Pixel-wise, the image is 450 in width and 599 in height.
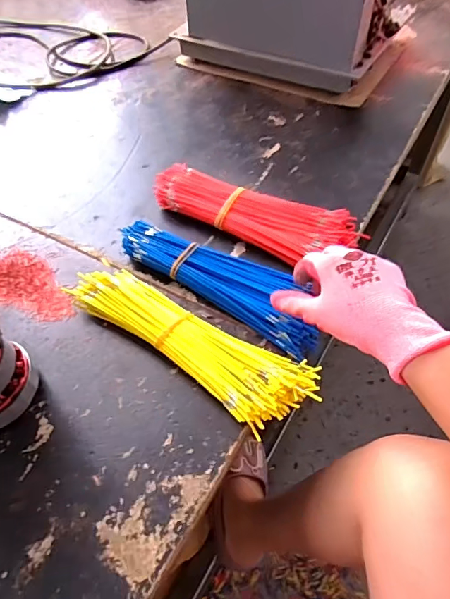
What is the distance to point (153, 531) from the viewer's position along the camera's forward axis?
0.343 metres

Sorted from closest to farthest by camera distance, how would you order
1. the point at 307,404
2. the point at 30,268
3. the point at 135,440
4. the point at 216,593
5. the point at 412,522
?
the point at 412,522
the point at 135,440
the point at 30,268
the point at 216,593
the point at 307,404

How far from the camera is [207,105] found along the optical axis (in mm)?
730

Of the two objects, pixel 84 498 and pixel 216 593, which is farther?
pixel 216 593

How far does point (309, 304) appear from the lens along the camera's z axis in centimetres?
39.1

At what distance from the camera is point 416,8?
90.8cm

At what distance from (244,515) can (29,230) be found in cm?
49.4

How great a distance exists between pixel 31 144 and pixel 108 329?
0.386 metres

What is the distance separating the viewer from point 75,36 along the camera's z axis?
89.8 cm

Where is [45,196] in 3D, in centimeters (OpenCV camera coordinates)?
(-24.4, -13.8, 59.8)

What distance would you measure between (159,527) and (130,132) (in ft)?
1.872

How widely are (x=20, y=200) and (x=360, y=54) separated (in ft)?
1.754

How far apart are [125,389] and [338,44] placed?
0.742 meters

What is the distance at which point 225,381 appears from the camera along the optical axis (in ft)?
1.315

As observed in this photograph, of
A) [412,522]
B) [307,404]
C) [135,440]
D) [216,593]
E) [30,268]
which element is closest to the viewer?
[412,522]

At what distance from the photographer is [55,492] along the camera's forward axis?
0.366 m

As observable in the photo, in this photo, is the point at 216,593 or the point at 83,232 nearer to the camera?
the point at 83,232

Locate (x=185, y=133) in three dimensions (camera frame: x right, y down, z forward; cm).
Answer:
(-6.1, -25.3, 68.4)

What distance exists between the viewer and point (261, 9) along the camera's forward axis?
779 millimetres

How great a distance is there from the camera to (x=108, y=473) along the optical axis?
37.4cm

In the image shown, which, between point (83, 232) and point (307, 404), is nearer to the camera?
point (83, 232)

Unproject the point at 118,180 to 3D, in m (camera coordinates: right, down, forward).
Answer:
(-0.150, -0.166, 0.619)

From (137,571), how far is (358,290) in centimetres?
28.0
